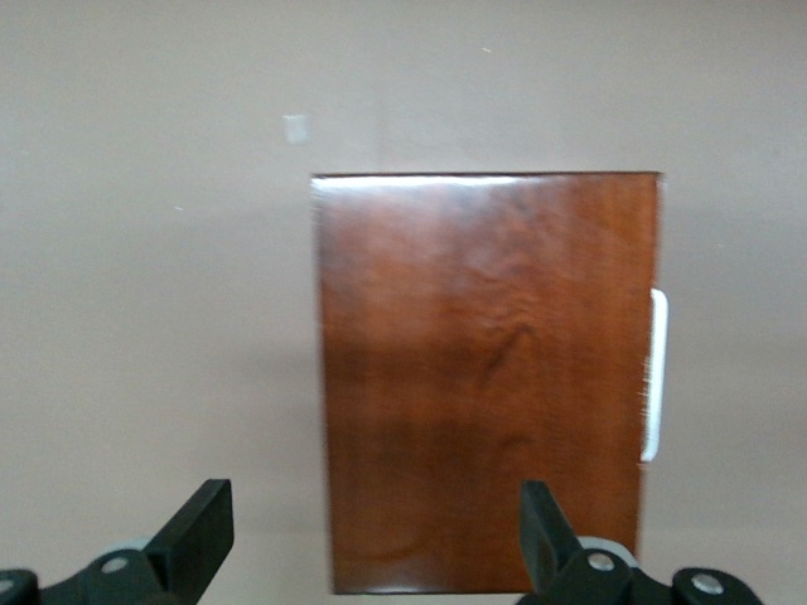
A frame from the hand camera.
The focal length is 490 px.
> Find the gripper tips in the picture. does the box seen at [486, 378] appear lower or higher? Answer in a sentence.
In the picture, the box seen at [486, 378] appears higher than the gripper tips.
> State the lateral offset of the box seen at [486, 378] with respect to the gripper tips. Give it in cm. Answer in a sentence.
Measured sideways from the fingers, the position of the box seen at [486, 378] is 7.1 cm to the right.
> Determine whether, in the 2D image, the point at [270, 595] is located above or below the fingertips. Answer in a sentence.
The point at [270, 595] appears below the fingertips in the 2D image.
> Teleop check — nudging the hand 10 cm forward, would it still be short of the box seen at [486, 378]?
Yes.
